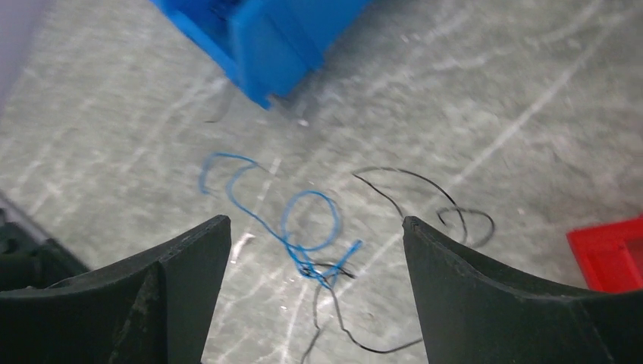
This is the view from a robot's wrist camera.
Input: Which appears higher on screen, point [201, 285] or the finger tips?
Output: the finger tips
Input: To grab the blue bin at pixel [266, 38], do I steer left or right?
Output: left
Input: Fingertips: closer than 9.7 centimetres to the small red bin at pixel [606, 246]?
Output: no
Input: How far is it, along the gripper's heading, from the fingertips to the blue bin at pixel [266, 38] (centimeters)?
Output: 16.5
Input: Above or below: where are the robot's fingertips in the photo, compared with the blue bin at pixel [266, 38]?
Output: below
